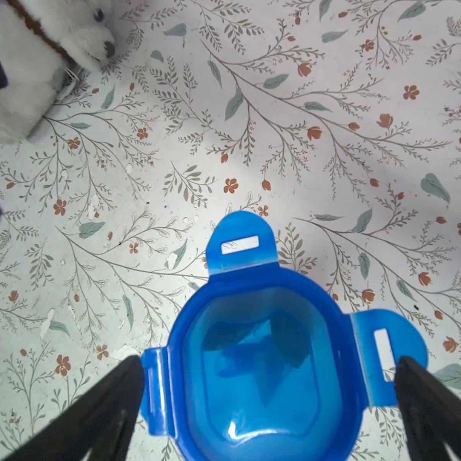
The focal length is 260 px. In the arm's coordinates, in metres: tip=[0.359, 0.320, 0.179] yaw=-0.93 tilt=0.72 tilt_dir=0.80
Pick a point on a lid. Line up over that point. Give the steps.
Lid: at (266, 378)
Where the gripper would land: (279, 355)
Gap right in the picture ≈ -0.006 m
Gap up in the picture ≈ -0.009 m
Picture right, in the arm's axes = (cos(yaw), sin(yaw)) = (cos(-0.93), sin(-0.93)) = (0.598, -0.802)
Picture up, in the arm's axes = (-sin(yaw), cos(yaw)) = (0.802, 0.598)
Move = gap right * picture right + gap up * picture up = -0.006 * (0.598, -0.802) + (-0.009) * (0.802, 0.598) = (-0.011, -0.001) m
New position = tip + move = (0.359, 0.320) + (-0.011, -0.001) = (0.348, 0.319) m
Length of the move = sqrt((-0.011)^2 + (-0.001)^2) = 0.011 m
Lined up before the move (within 0.02 m)? 0.011 < 0.02, so yes
